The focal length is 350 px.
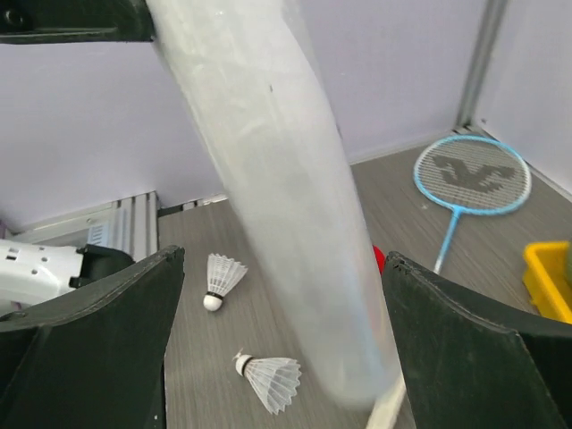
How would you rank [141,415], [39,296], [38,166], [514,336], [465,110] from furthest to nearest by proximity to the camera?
[465,110]
[38,166]
[39,296]
[141,415]
[514,336]

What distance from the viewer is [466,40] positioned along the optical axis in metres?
0.69

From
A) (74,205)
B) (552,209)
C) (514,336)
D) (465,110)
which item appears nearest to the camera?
(514,336)

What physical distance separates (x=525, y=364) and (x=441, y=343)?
33 millimetres

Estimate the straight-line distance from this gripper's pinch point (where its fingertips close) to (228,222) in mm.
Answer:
508

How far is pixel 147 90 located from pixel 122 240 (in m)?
0.27

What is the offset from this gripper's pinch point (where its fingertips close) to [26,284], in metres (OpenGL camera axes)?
(-0.277, -0.057, -0.221)

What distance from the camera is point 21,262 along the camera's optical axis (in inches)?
14.52

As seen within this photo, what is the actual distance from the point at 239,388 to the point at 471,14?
0.76 meters

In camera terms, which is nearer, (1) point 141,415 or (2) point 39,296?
(1) point 141,415

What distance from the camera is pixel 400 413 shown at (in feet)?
1.30

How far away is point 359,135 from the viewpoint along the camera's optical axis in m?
0.78

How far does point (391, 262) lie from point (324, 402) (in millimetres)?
347

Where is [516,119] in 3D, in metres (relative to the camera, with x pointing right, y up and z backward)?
(0.458, 0.190, -0.693)

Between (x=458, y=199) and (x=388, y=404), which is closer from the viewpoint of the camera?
(x=388, y=404)

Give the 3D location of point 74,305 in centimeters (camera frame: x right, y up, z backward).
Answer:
(-5.1, -2.2, -8.4)

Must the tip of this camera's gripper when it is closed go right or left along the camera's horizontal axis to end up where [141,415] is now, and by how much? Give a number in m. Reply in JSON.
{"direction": "left", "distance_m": 0.043}

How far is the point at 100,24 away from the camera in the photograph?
140 millimetres

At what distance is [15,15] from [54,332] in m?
0.15

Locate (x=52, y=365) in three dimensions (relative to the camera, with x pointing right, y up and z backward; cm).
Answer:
(-4.5, -2.9, -6.7)

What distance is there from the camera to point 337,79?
0.68 metres

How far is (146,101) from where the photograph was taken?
1.992 ft

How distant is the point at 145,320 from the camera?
4.35 inches

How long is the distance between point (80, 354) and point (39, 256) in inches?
14.99

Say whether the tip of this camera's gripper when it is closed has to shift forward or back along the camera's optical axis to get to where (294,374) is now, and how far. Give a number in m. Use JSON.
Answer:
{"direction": "forward", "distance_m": 0.282}

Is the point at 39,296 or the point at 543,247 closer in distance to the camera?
the point at 39,296

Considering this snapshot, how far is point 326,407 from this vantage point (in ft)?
1.35
